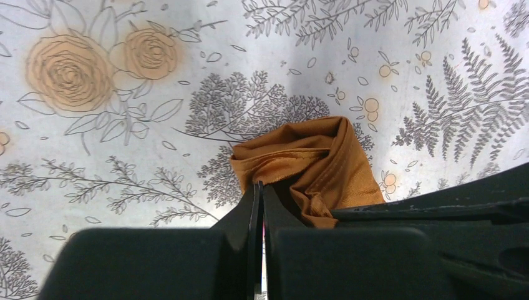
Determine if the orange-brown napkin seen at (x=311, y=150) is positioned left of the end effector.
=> no
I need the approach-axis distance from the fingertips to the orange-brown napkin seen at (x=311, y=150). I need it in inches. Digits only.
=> 0.5
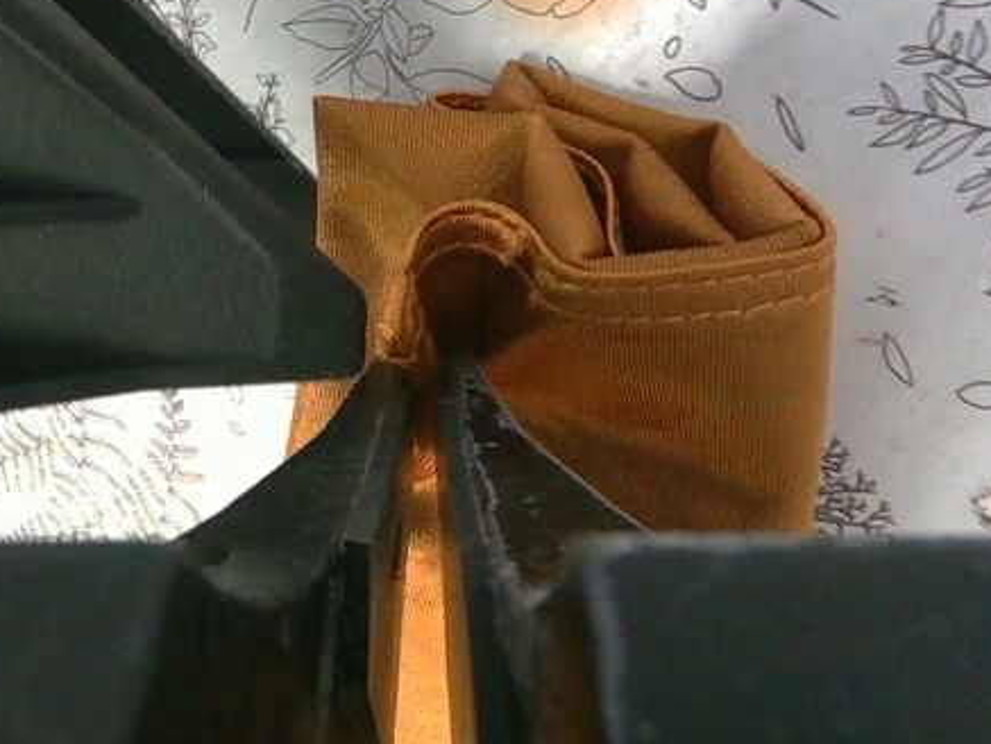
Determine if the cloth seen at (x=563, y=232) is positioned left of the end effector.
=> no
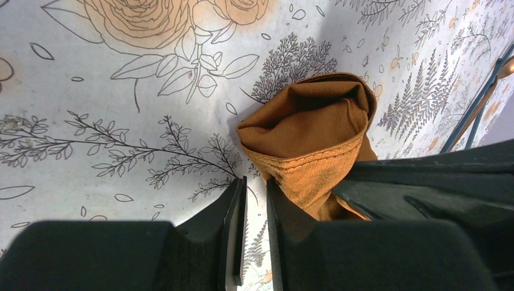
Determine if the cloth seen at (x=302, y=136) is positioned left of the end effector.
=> no
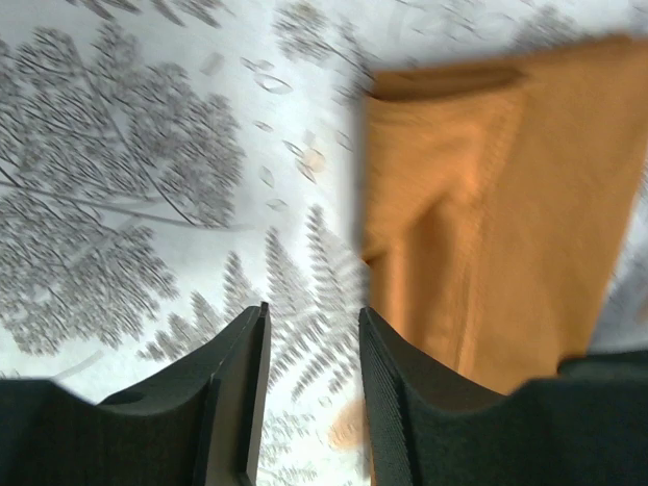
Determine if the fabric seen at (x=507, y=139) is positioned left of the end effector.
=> no
